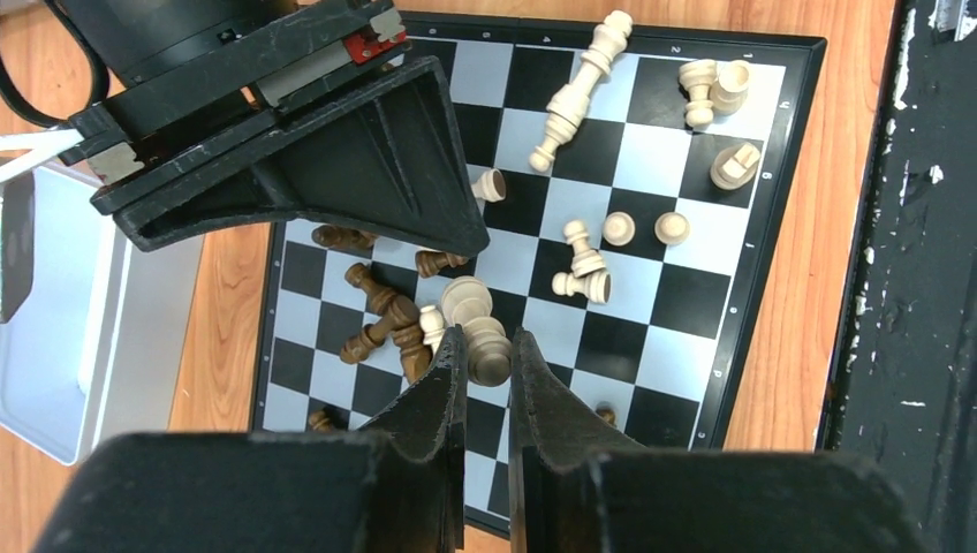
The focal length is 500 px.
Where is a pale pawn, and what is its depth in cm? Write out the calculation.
Pixel: (588, 262)
Edge pixels: (571, 222), (591, 272)
Size in the image = √((591 − 571)² + (272 − 222)²) = 54 px
Real size ≈ 2.7 cm
Depth = focal length × real size ÷ size in the image = 500 × 2.7 ÷ 54 = 25.0 cm
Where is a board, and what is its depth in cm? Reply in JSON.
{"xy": [645, 351], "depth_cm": 24.8}
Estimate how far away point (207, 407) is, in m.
0.366
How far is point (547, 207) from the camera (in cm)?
25.8
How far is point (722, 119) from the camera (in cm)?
22.9
